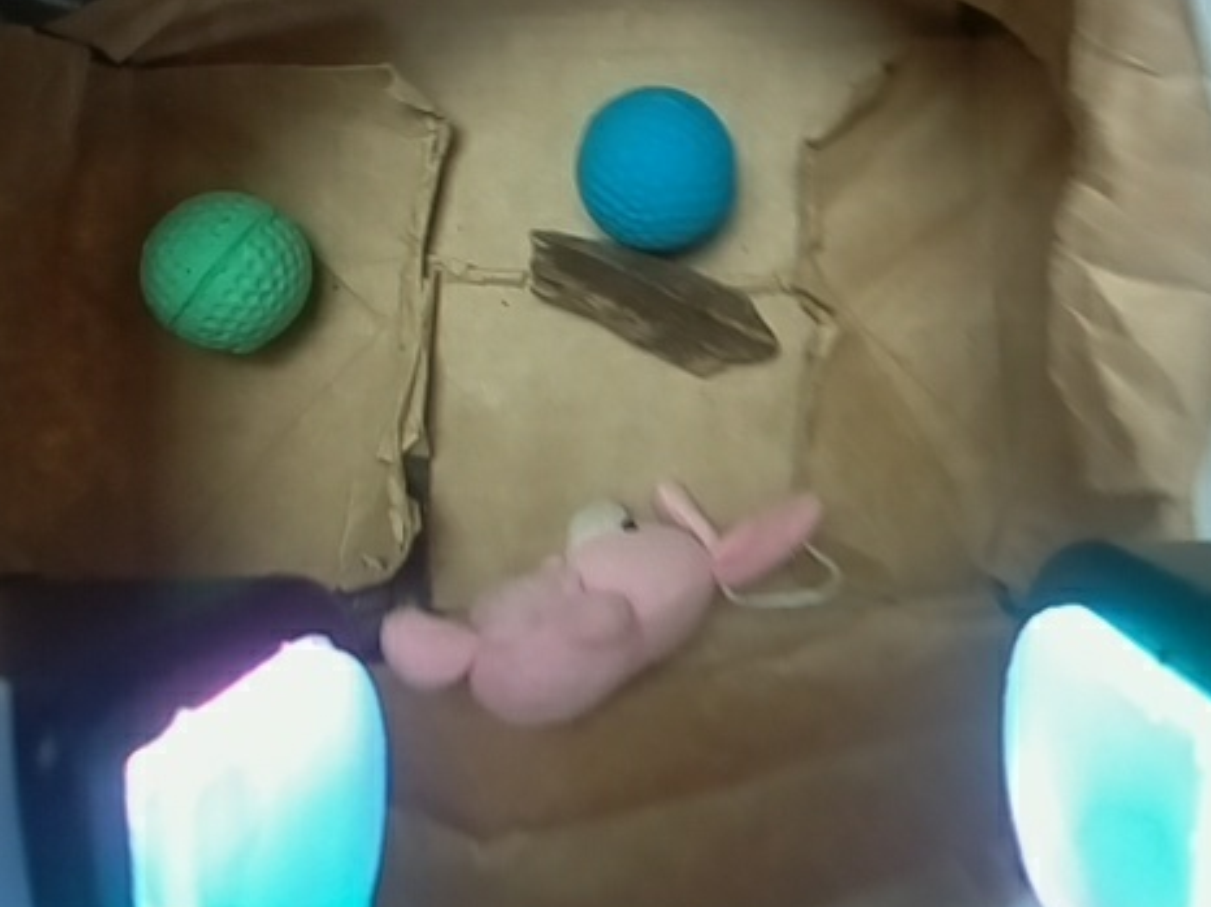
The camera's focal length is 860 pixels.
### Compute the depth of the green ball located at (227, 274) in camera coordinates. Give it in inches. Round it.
8 in

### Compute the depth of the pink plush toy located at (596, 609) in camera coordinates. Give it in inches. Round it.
8 in

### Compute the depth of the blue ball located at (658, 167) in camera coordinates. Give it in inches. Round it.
8 in

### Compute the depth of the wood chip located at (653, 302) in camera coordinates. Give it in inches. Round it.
9 in

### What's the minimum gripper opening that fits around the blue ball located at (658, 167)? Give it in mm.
39 mm

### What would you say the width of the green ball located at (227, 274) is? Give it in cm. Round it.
4 cm

